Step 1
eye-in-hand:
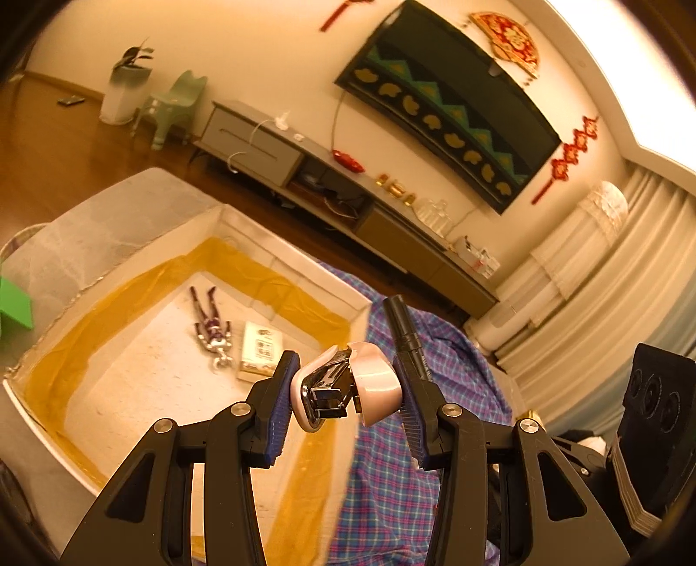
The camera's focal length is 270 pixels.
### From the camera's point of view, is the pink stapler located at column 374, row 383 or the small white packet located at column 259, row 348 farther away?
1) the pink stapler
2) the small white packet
2

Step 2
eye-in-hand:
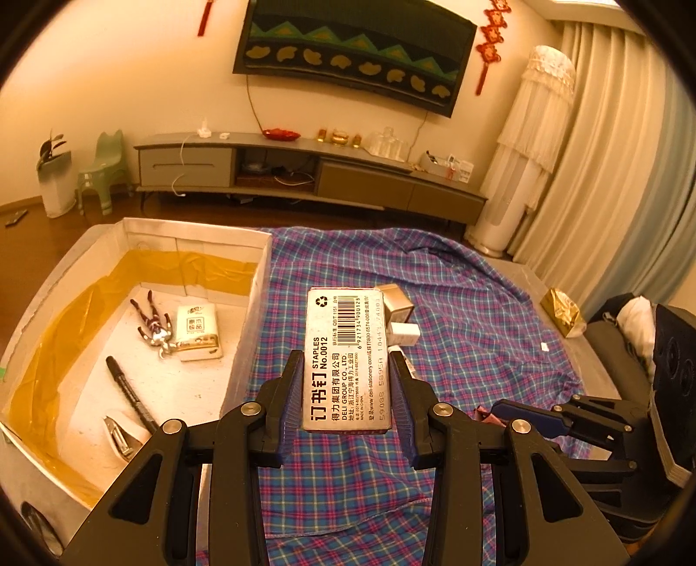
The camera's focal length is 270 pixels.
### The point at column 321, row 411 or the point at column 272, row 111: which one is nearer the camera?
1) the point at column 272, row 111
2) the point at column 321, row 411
2

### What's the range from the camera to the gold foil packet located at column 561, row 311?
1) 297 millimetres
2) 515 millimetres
2

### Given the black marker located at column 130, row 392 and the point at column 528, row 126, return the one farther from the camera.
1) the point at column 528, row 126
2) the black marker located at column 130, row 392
1

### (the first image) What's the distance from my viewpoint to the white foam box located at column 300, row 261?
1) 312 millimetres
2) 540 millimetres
1

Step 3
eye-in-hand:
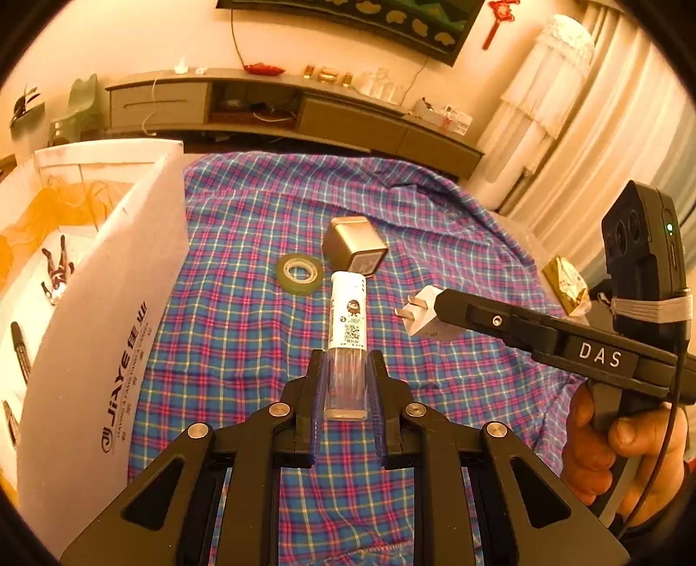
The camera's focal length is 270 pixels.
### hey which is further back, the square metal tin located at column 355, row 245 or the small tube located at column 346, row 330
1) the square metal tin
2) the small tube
1

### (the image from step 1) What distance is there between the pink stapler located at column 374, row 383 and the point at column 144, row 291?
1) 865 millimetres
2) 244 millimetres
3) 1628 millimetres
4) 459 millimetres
2

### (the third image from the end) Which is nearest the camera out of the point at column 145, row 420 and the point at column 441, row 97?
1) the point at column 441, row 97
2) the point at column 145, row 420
2

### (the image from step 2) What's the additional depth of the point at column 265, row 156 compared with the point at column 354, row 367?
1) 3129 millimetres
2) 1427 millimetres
2

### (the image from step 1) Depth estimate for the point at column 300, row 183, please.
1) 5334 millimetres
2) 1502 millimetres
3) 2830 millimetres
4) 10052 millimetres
2

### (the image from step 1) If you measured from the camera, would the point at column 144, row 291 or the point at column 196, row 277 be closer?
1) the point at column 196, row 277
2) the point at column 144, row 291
2

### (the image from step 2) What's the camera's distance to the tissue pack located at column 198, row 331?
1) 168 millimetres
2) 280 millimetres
2

